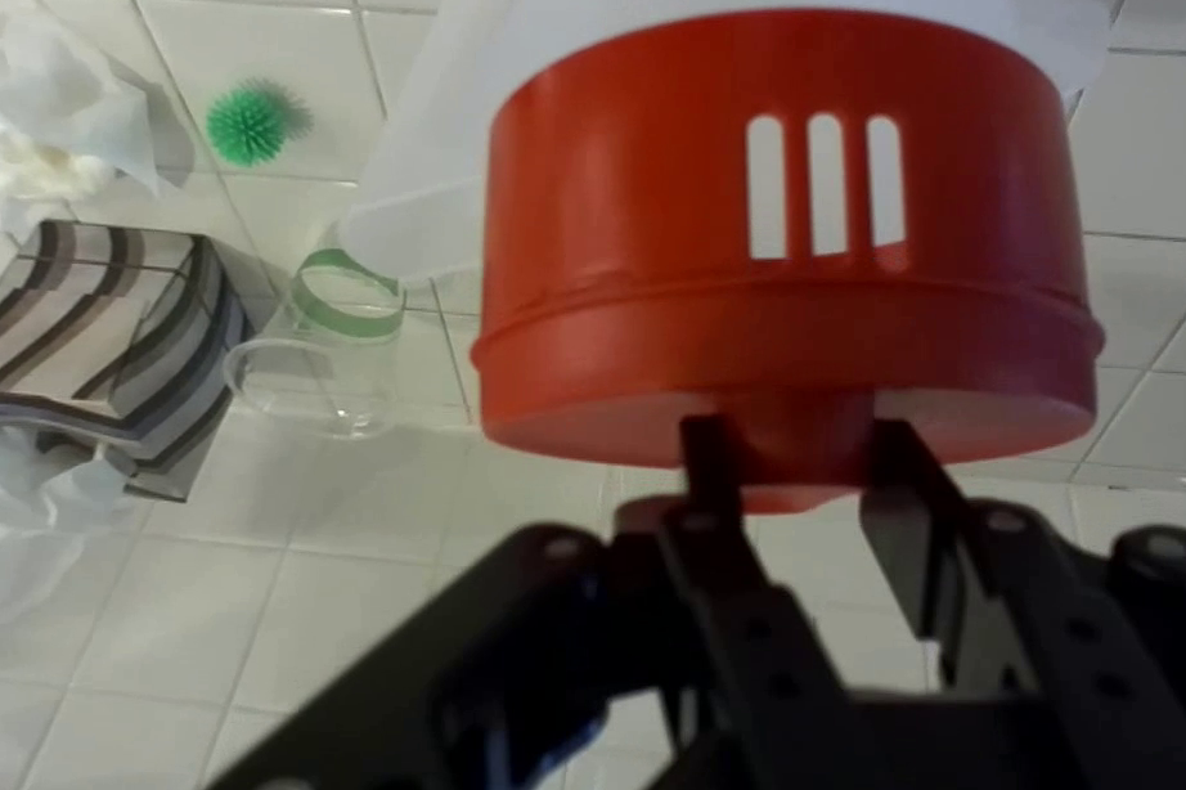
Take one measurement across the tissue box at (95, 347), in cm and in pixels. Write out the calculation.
Real size ≈ 13.4 cm
Opposite edges: (60, 432), (144, 230)
Size in the image = √((144 − 60)² + (432 − 230)²) = 219 px
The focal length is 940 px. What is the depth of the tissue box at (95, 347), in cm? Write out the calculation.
Distance = focal length × real size / size in the image = 940 × 13.4 / 219 = 57.5 cm
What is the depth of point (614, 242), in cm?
14.5
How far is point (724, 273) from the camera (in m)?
0.140
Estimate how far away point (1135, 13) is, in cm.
39.9
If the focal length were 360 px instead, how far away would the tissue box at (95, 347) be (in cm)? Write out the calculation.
Distance = focal length × real size / size in the image = 360 × 13.4 / 219 = 22.0 cm
